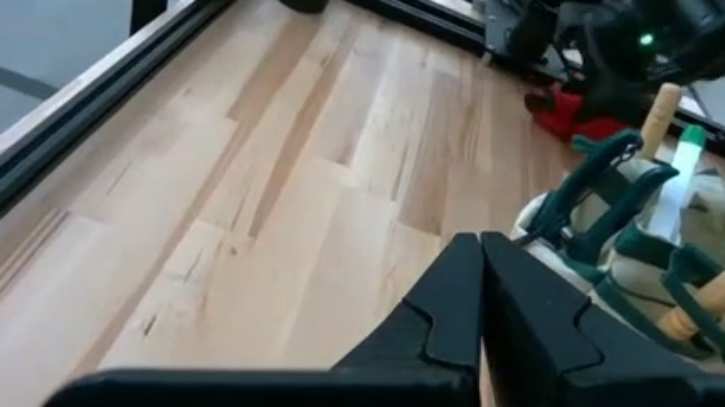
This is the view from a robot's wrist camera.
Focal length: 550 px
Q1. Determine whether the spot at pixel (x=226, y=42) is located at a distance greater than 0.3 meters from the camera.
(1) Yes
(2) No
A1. 1

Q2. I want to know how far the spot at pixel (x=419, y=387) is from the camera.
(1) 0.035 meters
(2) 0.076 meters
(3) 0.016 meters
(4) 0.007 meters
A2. 1

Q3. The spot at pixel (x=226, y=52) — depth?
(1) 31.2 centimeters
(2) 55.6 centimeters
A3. 2

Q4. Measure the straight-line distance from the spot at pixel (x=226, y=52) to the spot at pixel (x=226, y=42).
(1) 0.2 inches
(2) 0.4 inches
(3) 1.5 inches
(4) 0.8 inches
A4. 4

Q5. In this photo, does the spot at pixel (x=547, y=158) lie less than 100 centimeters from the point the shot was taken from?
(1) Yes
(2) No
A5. 1

